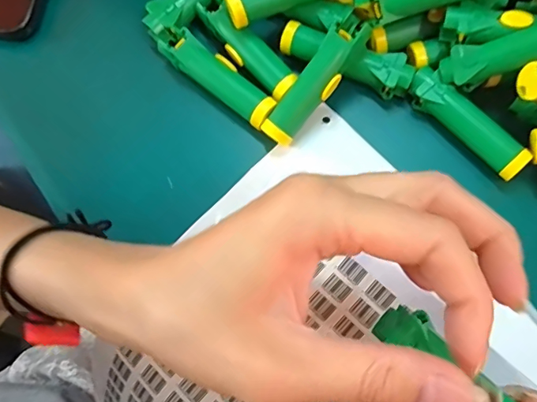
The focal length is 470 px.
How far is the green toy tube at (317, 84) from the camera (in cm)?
26.8
